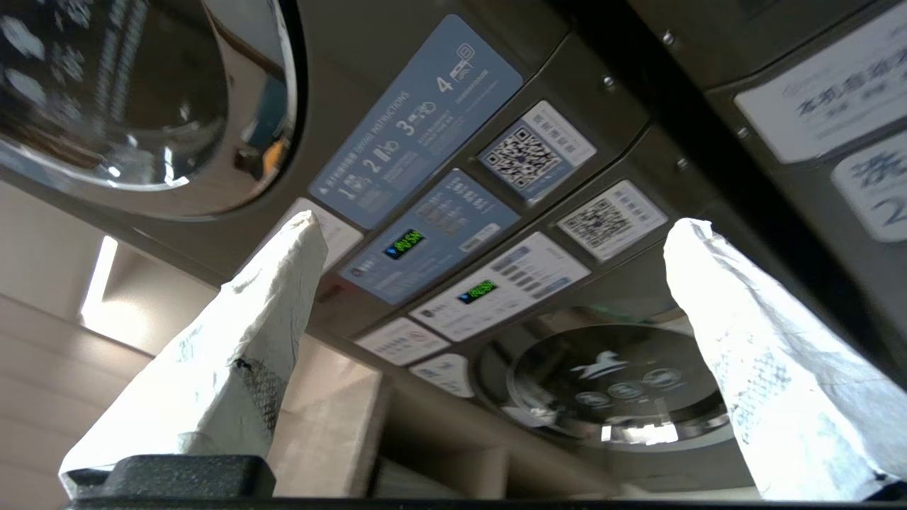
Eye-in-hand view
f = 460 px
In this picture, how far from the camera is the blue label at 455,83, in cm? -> 45.6 cm
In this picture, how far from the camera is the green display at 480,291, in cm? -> 69.2 cm
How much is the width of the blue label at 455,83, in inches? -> 3.8 in
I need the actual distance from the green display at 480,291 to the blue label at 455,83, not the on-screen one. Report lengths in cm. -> 32.8 cm
